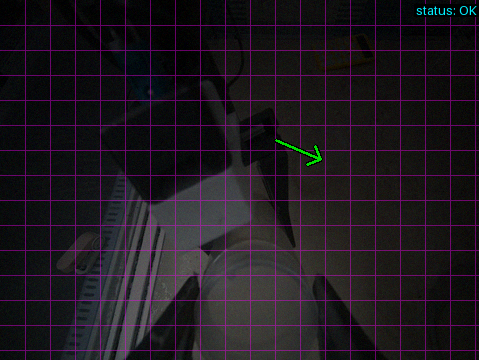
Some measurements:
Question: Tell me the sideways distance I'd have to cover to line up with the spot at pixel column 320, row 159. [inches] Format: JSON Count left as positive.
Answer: {"left_in": -3.7}

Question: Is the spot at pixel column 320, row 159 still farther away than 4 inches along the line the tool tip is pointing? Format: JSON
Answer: {"estimate": true}

